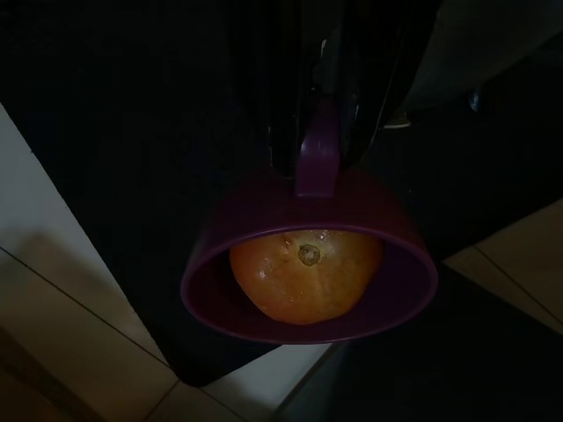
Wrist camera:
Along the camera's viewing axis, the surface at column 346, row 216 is 90 millimeters out.
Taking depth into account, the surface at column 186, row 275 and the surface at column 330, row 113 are 70 millimeters apart.
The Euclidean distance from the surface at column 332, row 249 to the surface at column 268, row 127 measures 53 millimeters.
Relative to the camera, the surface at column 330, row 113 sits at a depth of 81 millimeters.
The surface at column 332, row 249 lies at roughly 113 millimeters from the camera.
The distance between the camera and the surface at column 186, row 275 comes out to 117 millimeters.
